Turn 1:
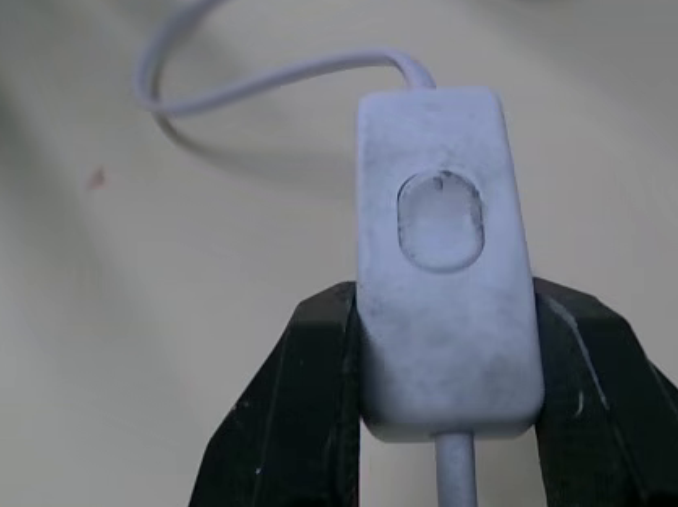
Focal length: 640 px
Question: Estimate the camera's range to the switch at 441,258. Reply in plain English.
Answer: Along the camera's viewing axis, the switch at 441,258 is 8.6 centimetres out.

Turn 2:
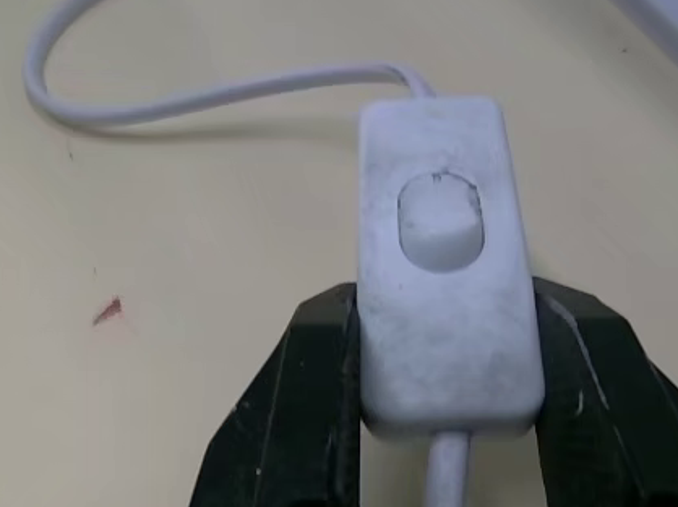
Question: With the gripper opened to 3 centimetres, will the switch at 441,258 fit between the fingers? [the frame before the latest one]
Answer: yes

